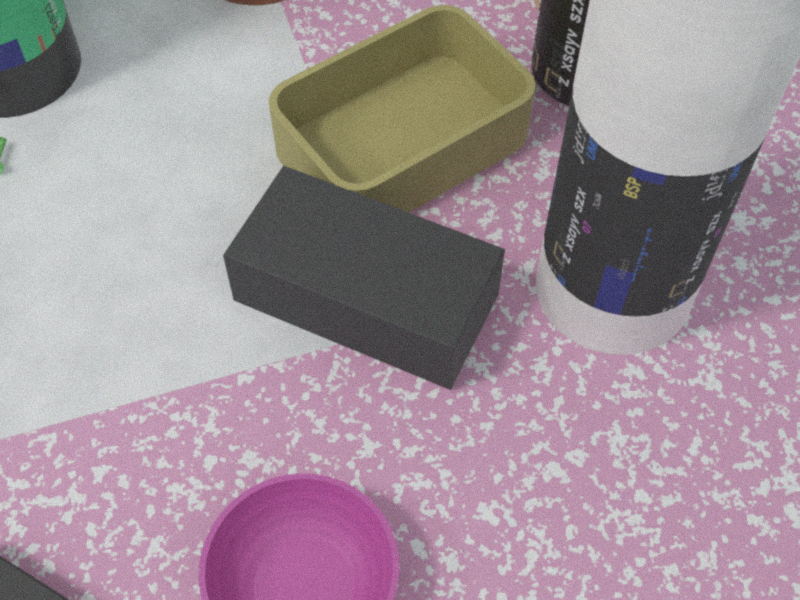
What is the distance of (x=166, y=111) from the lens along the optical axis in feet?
2.266

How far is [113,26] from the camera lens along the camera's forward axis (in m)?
0.730

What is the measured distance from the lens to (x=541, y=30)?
2.182ft

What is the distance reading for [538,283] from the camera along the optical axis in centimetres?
61.3

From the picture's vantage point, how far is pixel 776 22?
40.1 centimetres

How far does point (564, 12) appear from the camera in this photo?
0.632 m

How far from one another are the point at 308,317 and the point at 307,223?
50 mm

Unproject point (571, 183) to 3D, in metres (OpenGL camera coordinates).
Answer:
(0.081, 0.055, -0.516)

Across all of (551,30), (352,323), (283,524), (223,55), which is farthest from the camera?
(223,55)

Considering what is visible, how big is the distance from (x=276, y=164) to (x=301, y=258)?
11.4 centimetres

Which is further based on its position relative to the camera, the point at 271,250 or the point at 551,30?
the point at 551,30

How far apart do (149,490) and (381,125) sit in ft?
0.873

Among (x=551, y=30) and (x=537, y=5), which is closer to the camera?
(x=551, y=30)

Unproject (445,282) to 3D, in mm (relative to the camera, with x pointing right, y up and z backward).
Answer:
(23, 9, -567)

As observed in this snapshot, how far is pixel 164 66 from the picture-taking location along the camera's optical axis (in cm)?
71.1

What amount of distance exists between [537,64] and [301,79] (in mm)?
150

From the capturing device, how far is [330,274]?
1.869ft
